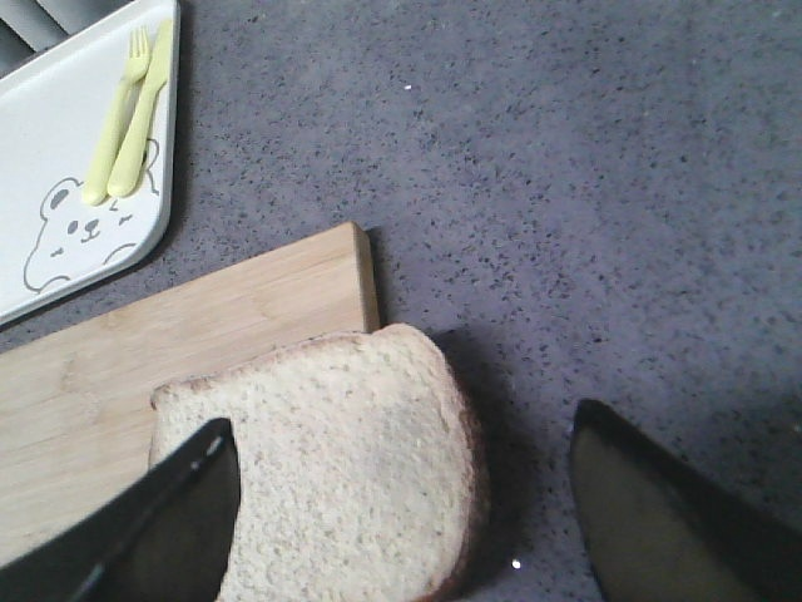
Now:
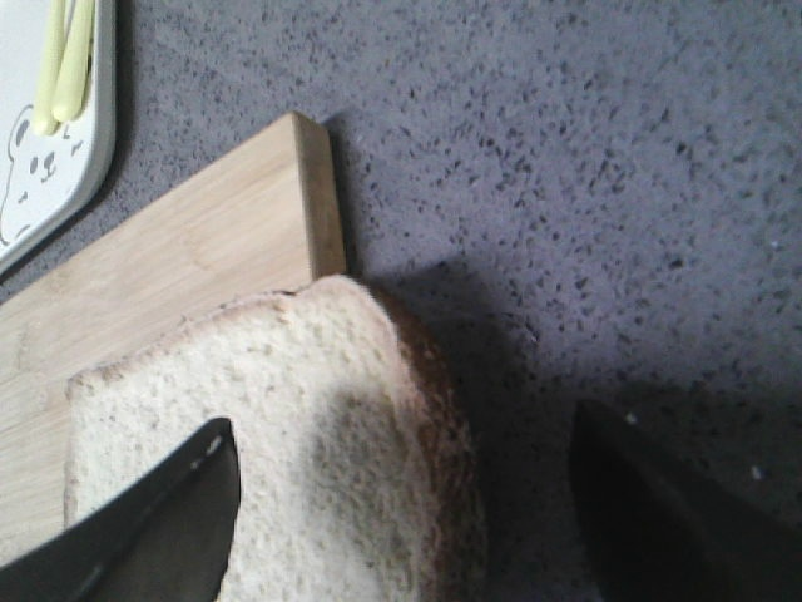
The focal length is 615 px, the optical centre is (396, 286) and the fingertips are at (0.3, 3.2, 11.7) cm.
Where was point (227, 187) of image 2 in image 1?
[294, 264]
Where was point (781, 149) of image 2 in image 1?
[653, 284]
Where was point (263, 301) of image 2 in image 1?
[345, 337]
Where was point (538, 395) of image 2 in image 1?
[515, 414]
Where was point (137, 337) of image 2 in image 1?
[206, 365]
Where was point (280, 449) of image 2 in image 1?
[356, 430]
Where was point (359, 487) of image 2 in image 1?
[416, 450]
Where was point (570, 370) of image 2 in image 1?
[536, 398]
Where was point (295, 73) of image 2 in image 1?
[341, 196]
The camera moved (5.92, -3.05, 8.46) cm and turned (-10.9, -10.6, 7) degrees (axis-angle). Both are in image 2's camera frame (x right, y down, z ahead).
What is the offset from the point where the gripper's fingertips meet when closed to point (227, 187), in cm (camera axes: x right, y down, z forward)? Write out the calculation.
In image 1: (294, 264)
Lens distortion: small
Corrected for the turn = (294, 264) rotated by (10.9, 10.6, -7) degrees = (399, 152)
Parallax in x = 399 - 227 = 172 px
Pixels from centre = 399 - 396 = 3 px
Depth = (focal length · move right - pixels from centre · move ahead) / parallax = (615 · 5.92 - 3 · 8.46) / 172 = (3640.8 - 25.38) / 172 = 3615.42 / 172 = 21.0 cm
Right of the camera = (x - centre x) · depth / focal length = (227 - 396) · 21.0 / 615 = -5.8 cm
Down from the camera = (y - centre y) · depth / focal length = (187 - 286) · 21.0 / 615 = -3.4 cm
Offset = (right, down, depth) - fingertips = (-5.8, -3.4, 21.0) - (0.3, 3.2, 11.7) = (-6.1, -6.6, 9.3) cm
Between the fingers? no
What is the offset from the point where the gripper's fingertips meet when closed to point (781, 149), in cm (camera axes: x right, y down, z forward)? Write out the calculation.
In image 1: (653, 284)
Lens distortion: small, but the point shifts too little to triangulate reliably
Estimated depth ≈ 12.9 cm
Right of the camera = (x - centre x) · depth / focal length = (781 - 396) · 12.9 / 615 = 8.1 cm
Down from the camera = (y - centre y) · depth / focal length = (149 - 286) · 12.9 / 615 = -2.9 cm
Offset = (right, down, depth) - fingertips = (8.1, -2.9, 12.9) - (0.3, 3.2, 11.7) = (7.8, -6.1, 1.2) cm
Between the fingers? no
